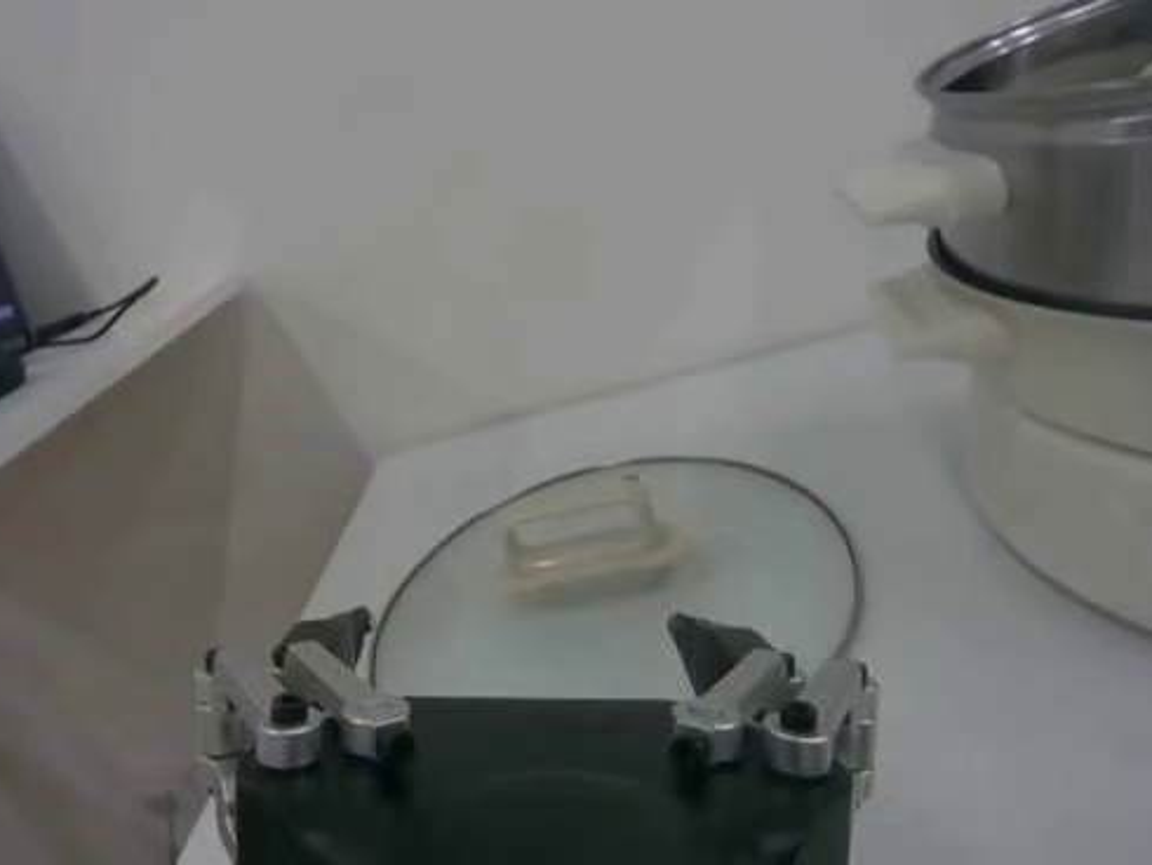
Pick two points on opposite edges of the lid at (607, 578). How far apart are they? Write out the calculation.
True size ≈ 28.1 cm
Edges: (407, 578), (859, 578)
Size in pixels = 859 - 407 = 452 px
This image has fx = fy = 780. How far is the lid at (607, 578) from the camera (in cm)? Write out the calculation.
Depth = focal length × true size / size in pixels = 780 × 28.1 / 452 = 48.5 cm
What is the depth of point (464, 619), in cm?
47.4
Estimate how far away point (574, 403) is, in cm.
68.6
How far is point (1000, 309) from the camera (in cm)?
29.9
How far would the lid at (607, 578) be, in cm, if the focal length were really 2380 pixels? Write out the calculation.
Depth = focal length × true size / size in pixels = 2380 × 28.1 / 452 = 148.0 cm
